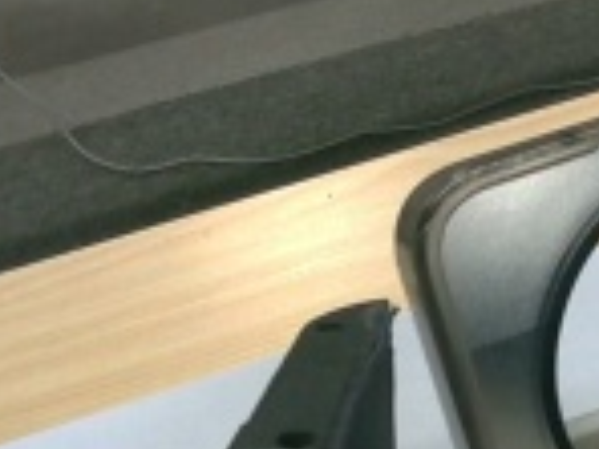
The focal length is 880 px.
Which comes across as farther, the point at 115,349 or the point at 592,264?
the point at 115,349

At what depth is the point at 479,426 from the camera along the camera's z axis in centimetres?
10.4

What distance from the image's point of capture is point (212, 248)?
0.341 metres

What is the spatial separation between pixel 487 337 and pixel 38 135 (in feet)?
5.205

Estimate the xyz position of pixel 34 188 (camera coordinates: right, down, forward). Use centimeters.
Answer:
(-40.2, -5.2, 151.7)

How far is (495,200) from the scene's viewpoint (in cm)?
10.2

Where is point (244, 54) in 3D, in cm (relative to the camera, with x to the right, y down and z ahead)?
(-8.6, -30.0, 166.3)

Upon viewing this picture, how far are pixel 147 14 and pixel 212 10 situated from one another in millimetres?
131

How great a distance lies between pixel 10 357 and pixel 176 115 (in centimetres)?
127.9

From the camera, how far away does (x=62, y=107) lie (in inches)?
65.49

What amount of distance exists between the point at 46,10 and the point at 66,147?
1.573ft

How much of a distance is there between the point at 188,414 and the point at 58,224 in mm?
1221

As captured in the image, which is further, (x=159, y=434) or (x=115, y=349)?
(x=115, y=349)

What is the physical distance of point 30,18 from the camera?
6.326 feet

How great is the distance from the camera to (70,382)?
30.8cm

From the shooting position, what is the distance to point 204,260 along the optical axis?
0.337m

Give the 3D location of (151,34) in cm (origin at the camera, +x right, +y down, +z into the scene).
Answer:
(-26.1, -35.1, 178.4)

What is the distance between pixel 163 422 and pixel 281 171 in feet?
3.790

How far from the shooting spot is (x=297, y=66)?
1.598 m

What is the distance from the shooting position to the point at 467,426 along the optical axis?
4.10 inches
